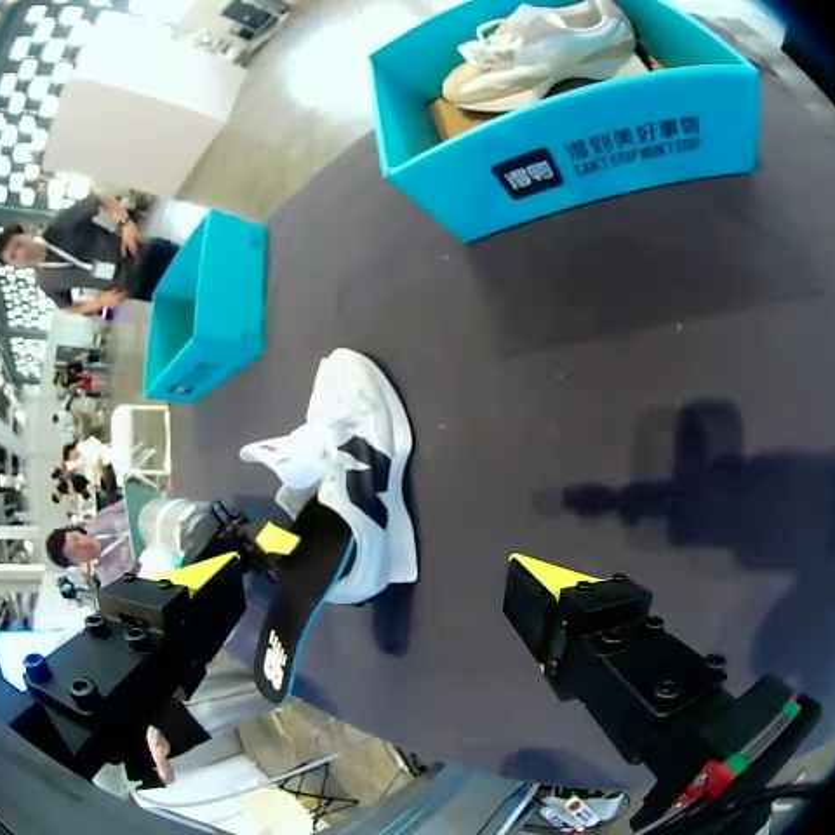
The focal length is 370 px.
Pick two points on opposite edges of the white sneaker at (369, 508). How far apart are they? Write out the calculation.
True span: about 22.7 cm
Edge pixels: (308, 407), (412, 580)
Span in pixels = sqrt((412 - 308)^2 + (580 - 407)^2) = 202 px
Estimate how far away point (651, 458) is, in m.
0.241
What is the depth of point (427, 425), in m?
0.395
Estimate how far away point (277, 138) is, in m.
2.468
